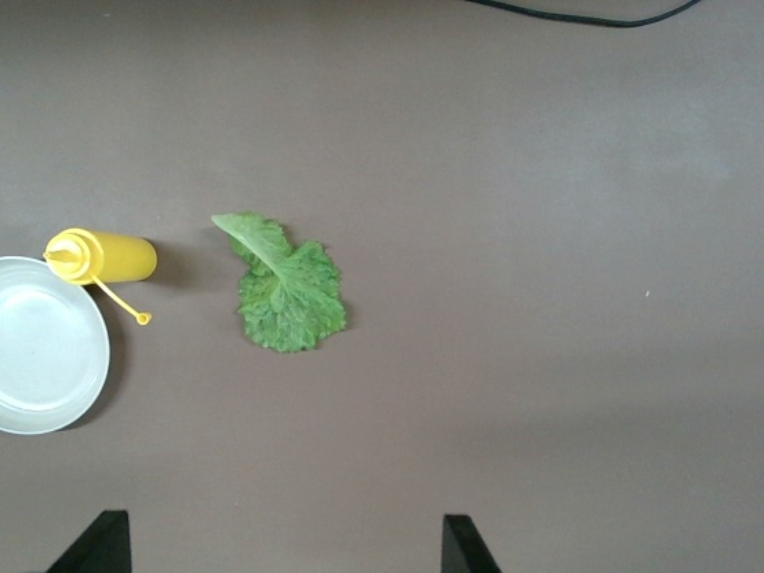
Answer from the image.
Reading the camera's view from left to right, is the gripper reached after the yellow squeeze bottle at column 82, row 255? yes
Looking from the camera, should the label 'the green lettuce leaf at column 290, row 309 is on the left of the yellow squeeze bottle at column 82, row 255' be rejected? yes
